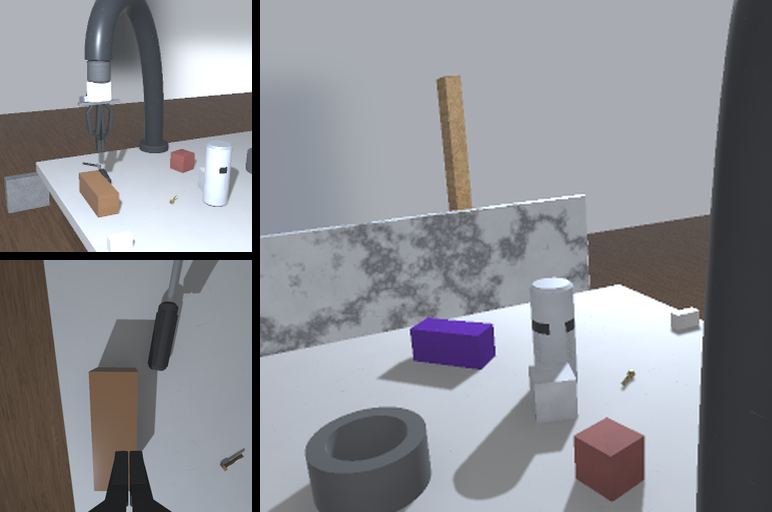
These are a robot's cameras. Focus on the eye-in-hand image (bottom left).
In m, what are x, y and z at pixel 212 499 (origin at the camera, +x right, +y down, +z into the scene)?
(0.126, 0.165, 0.228)

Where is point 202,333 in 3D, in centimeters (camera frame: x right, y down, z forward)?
(8.7, -5.9, 18.2)

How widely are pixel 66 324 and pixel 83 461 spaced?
0.174 m

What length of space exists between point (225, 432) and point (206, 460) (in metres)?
0.047

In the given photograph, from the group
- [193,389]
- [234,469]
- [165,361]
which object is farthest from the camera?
[234,469]

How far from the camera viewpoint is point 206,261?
0.168m

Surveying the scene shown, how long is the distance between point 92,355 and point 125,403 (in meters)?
0.074

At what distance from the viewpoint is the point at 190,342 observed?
0.184 m

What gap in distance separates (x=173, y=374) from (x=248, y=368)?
90 mm

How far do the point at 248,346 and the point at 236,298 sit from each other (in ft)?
0.179

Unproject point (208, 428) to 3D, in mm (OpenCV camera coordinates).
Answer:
(108, 55, 205)

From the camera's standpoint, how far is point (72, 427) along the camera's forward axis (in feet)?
0.676

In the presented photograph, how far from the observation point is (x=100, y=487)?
171 mm

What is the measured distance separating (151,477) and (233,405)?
14.6 cm

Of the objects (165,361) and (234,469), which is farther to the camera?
(234,469)

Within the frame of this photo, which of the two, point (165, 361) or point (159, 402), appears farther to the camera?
point (159, 402)

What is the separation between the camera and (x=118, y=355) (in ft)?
0.615

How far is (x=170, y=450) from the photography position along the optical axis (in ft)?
0.696

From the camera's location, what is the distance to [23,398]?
111.1cm

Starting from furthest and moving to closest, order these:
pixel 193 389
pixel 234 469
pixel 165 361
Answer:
pixel 234 469 > pixel 193 389 > pixel 165 361

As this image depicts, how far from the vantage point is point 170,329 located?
161mm

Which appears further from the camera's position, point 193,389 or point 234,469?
point 234,469

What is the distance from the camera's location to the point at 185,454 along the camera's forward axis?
0.213 meters
